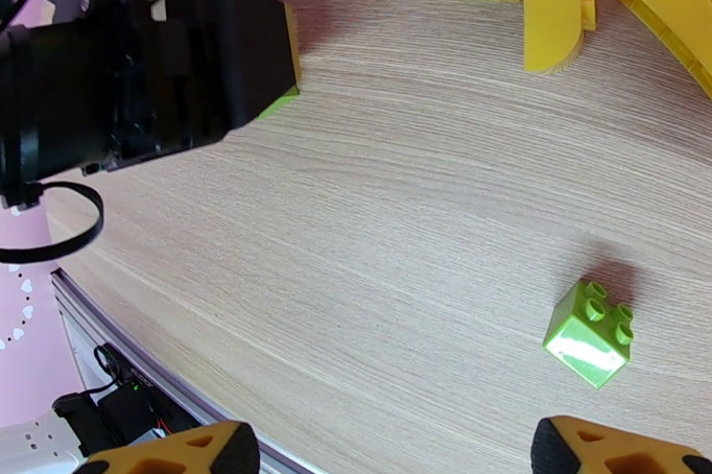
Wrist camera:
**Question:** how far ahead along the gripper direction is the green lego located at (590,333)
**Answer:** 5.3 cm

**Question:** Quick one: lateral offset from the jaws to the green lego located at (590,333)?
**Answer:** 7.1 cm right

